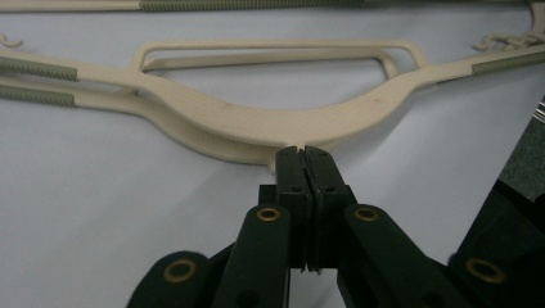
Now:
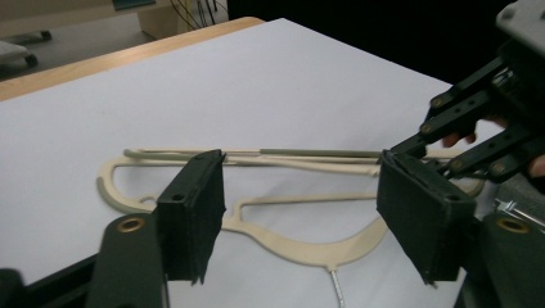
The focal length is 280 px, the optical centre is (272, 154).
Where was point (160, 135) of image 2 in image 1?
out of view
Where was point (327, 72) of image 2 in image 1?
out of view
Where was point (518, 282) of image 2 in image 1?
on the gripper
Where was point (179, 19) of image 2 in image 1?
out of view
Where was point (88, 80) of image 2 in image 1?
out of view
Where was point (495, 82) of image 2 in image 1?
moved
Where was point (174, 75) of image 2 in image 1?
out of view
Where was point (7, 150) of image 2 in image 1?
out of view
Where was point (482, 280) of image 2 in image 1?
on the gripper
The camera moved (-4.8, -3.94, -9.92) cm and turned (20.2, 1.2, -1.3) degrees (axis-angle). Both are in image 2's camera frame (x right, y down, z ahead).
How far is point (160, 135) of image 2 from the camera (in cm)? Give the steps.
Same point in image 1: out of view, so can't triangulate
Depth by eye: about 32.2 cm
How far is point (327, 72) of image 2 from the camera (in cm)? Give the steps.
Same point in image 1: out of view, so can't triangulate
Depth by eye: about 46.4 cm
